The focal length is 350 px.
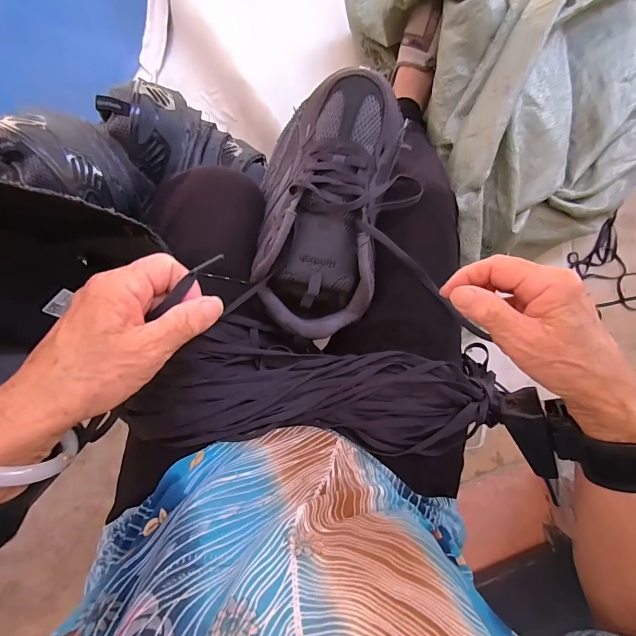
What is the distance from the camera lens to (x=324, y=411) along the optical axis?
34.0cm

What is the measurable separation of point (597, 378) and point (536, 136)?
0.50m

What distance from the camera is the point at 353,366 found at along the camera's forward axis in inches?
13.35

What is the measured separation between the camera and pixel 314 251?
0.33 metres

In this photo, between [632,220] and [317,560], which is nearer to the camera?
[317,560]

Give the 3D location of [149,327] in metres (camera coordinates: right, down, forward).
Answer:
(-0.096, 0.006, 0.202)

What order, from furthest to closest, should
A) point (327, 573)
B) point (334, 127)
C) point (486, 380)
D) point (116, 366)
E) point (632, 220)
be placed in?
point (632, 220)
point (486, 380)
point (334, 127)
point (327, 573)
point (116, 366)

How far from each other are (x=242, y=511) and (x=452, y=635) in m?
0.15

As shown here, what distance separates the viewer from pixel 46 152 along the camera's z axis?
1.210 feet

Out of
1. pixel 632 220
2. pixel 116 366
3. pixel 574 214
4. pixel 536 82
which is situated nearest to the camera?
pixel 116 366

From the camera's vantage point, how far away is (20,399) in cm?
17.1

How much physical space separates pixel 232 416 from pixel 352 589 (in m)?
0.17

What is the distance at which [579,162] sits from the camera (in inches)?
24.02

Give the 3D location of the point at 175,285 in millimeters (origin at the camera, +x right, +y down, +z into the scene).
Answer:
(-91, -20, 228)

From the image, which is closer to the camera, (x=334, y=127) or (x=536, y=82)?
(x=334, y=127)

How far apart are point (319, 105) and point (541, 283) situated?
24.9cm

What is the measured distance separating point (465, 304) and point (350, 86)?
217 mm

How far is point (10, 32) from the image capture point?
65.1 cm

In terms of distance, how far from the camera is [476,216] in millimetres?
526

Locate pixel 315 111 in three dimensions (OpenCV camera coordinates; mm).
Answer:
(-2, -193, 335)

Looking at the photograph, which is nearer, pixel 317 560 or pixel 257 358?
pixel 317 560

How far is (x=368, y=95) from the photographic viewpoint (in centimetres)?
31.2

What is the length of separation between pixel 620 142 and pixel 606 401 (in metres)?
0.65
